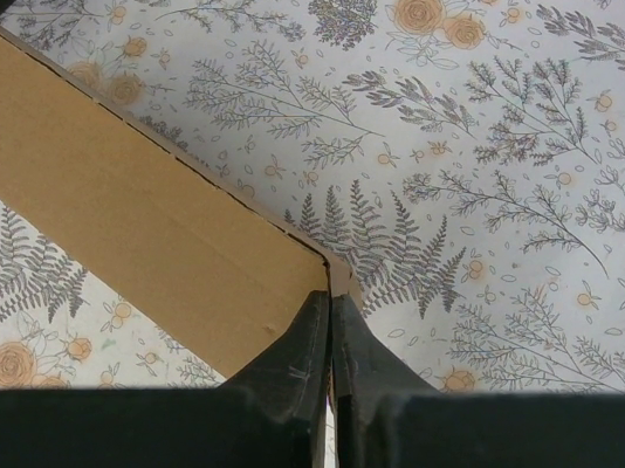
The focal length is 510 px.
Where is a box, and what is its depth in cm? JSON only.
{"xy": [213, 266], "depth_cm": 19.9}
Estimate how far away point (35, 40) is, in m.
0.437
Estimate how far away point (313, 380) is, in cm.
8.4
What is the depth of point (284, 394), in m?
0.076
